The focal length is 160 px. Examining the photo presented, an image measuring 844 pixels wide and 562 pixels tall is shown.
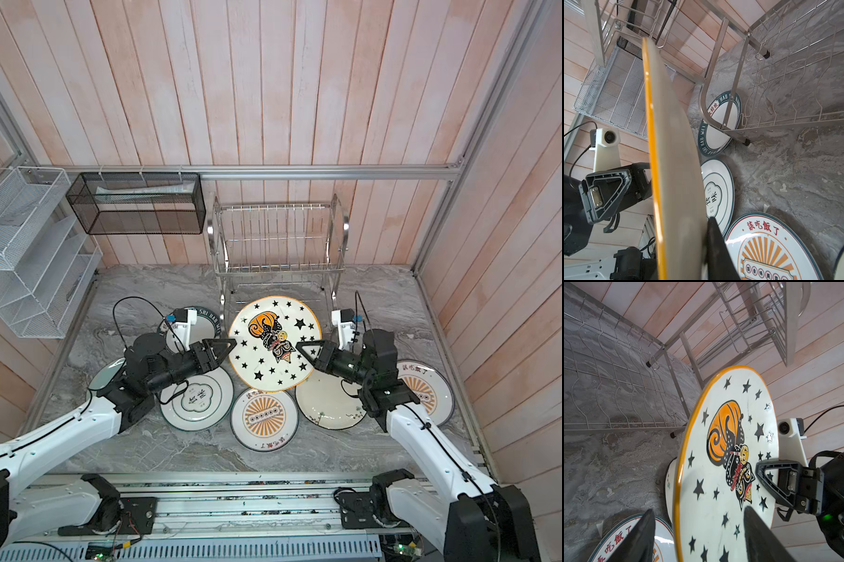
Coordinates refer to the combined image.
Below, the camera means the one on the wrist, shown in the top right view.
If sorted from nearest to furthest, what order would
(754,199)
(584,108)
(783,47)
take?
(754,199) < (783,47) < (584,108)

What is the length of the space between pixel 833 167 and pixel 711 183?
0.28 meters

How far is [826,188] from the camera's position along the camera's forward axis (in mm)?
231

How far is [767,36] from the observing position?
0.46 m

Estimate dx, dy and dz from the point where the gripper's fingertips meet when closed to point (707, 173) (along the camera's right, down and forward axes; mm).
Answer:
(13, 44, 371)

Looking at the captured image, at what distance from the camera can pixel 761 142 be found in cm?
35.3

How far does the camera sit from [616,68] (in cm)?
63.9

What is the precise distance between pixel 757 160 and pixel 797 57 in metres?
0.22

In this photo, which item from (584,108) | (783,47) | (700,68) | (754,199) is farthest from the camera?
(700,68)

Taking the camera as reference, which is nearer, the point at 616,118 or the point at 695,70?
the point at 616,118

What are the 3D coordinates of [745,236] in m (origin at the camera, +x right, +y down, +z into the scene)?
(0.078, 0.171, 0.303)

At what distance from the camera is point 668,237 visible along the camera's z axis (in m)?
0.05

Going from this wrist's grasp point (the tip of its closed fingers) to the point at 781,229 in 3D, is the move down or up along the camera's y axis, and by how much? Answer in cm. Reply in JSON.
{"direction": "down", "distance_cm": 8.1}

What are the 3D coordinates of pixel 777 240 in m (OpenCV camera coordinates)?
(0.116, 0.148, 0.255)

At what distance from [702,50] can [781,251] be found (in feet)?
2.40

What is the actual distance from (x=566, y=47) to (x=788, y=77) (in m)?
0.83

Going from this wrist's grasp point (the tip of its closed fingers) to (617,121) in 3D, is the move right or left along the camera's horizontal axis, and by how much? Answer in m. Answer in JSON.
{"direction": "left", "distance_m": 0.367}

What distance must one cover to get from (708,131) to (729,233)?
12.14 inches

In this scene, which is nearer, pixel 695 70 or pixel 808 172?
pixel 808 172

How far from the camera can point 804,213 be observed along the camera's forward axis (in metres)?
0.24

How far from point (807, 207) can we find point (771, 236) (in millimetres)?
73

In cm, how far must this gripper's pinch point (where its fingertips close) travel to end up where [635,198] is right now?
20.4

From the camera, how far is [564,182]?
0.866 ft

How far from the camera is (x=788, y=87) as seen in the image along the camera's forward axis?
337 millimetres

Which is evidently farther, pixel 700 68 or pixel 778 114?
pixel 700 68

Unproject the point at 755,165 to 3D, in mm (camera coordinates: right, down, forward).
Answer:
(111, 51, 345)

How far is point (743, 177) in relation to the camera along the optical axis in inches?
14.33
